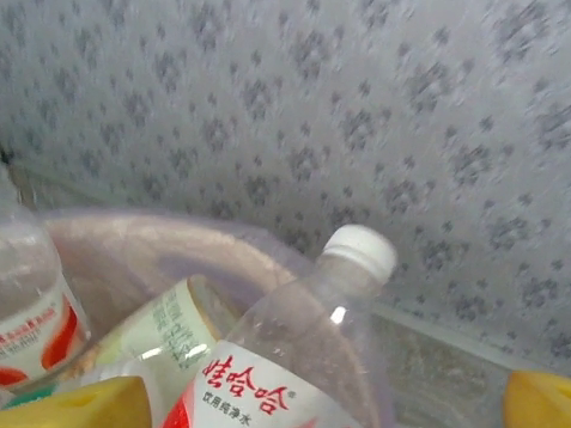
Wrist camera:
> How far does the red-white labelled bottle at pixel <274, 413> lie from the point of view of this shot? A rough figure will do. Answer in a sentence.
The depth is 6 inches.
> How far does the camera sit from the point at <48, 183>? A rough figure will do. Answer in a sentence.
Its depth is about 30 inches.
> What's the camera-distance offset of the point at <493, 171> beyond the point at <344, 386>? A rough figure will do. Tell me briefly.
Looks like 10 inches.
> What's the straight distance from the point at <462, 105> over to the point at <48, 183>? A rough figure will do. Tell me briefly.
About 25 inches.
